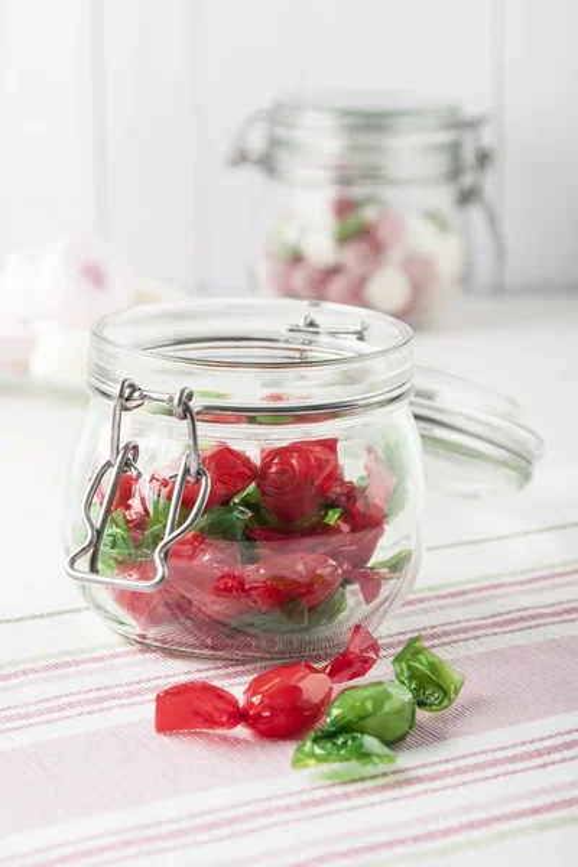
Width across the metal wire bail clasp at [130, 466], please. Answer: 3.2 cm.
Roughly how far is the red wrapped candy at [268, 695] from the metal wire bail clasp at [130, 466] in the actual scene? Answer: 8.2 cm.
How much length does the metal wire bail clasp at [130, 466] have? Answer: 6.0 cm.
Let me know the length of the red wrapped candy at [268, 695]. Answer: 6.5 cm.
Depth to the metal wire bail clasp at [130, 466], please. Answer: 61.2 cm.
